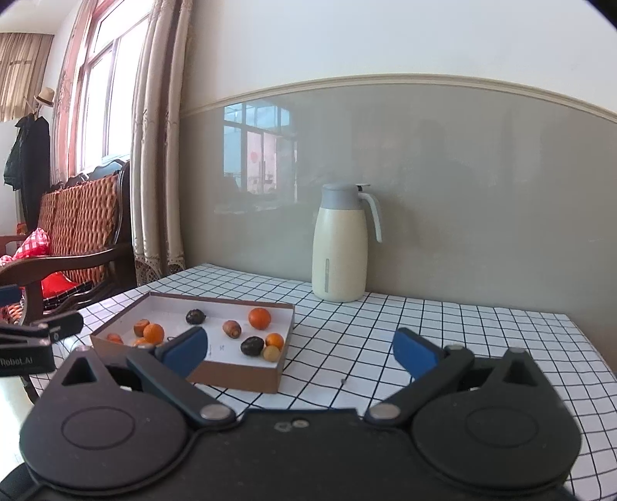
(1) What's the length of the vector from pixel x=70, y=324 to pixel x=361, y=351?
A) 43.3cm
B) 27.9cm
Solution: A) 43.3cm
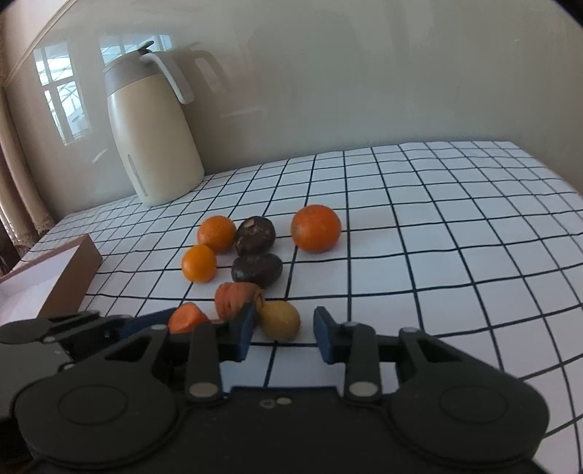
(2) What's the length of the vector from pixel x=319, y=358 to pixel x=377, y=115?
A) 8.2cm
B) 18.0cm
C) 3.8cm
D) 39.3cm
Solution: D) 39.3cm
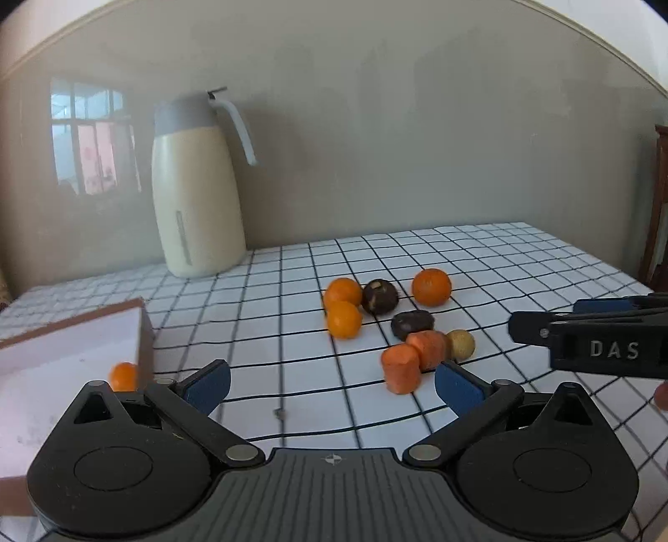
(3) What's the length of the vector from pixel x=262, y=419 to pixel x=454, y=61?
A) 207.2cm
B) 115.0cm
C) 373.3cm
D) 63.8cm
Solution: D) 63.8cm
